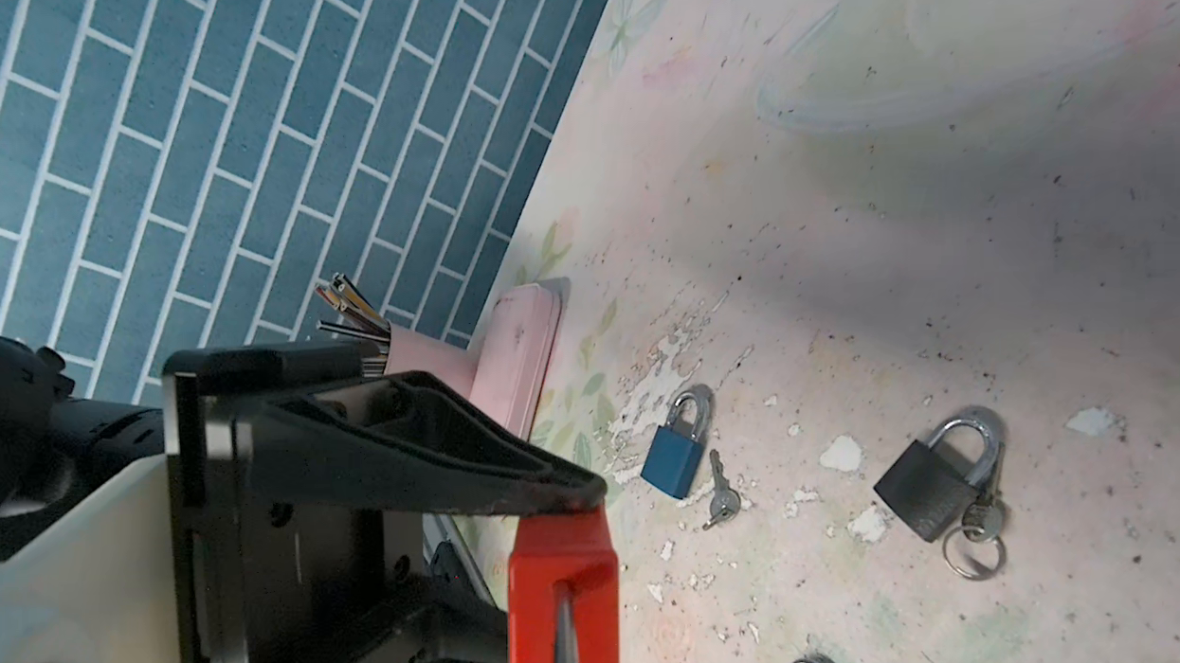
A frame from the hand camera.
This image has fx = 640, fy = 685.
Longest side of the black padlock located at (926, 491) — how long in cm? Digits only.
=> 5.7
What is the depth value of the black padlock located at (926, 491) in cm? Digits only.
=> 27.2
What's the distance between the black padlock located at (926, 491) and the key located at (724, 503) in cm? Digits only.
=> 11.9
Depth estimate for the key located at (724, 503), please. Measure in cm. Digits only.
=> 37.2
